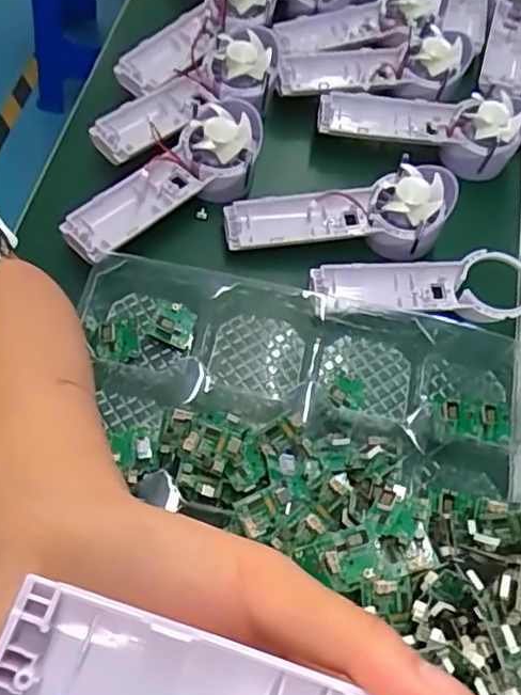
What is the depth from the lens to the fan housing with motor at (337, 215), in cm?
47.5
